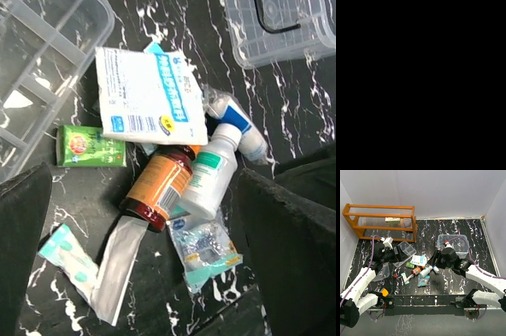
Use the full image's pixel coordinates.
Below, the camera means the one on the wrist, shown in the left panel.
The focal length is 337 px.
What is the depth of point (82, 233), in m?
0.30
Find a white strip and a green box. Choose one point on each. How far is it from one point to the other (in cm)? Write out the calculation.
White strip: pixel (118, 269), depth: about 28.8 cm
Green box: pixel (90, 144), depth: about 28.5 cm
Offset in the image plane: about 11.0 cm
Depth offset = 28.8 - 28.5 = 0.3 cm
Distance = sqrt(offset in the image plane^2 + depth offset^2) = sqrt(11.0^2 + 0.3^2) = 11.0 cm
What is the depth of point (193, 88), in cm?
33.9
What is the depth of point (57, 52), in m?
0.29
